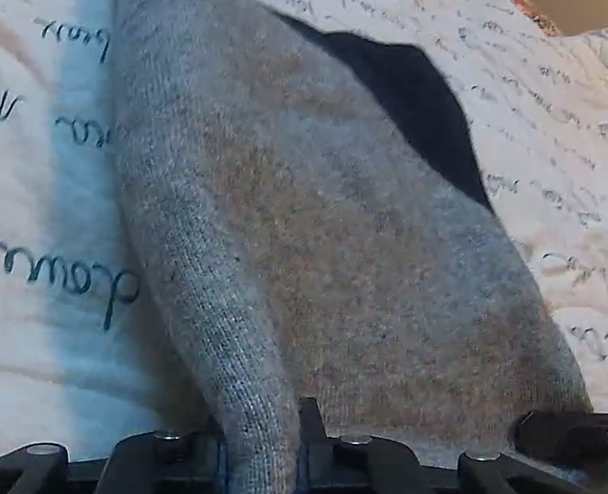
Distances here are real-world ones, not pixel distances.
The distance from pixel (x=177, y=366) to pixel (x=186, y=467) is 2.8 inches.
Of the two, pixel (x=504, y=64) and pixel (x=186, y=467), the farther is pixel (x=504, y=64).
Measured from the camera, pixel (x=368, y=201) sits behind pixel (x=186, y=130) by 1.8 inches.
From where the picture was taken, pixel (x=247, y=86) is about 7.9 inches away.
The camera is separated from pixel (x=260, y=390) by 4.7 inches.
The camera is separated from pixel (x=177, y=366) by 6.6 inches.
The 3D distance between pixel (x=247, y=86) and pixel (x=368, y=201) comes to 2.4 inches.
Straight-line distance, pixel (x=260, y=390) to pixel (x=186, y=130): 3.4 inches.
